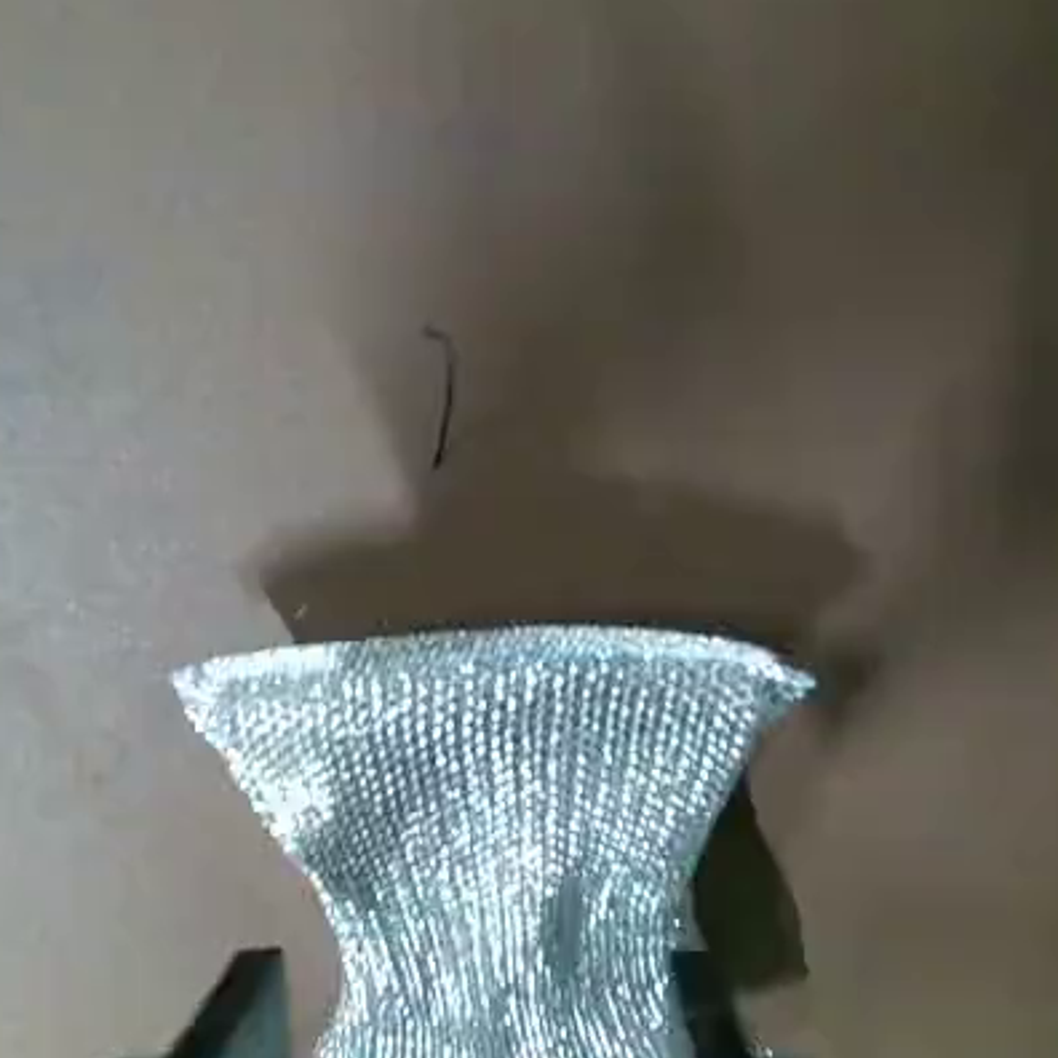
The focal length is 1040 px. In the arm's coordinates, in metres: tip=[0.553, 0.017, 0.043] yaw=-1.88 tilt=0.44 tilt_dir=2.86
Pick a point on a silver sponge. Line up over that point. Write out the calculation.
Silver sponge: pixel (514, 864)
Spot straight below the gripper: (486, 907)
Error right in the image ≈ 0.005 m
Error up in the image ≈ 0.009 m
Image right, in the arm's axes = (cos(yaw), sin(yaw)) = (cos(-1.88), sin(-1.88)) = (-0.304, -0.953)
Image up, in the arm's axes = (-sin(yaw), cos(yaw)) = (0.953, -0.304)
Move = error right * image right + error up * image up = 0.005 * (-0.304, -0.953) + 0.009 * (0.953, -0.304) = (0.007, -0.008) m
Target = tip + move = (0.553, 0.017) + (0.007, -0.008) = (0.560, 0.009) m
Distance to move = sqrt(0.007^2 + (-0.008)^2) = 0.011 m
Already lined up (within 0.02 m)? 0.011 < 0.02, so yes
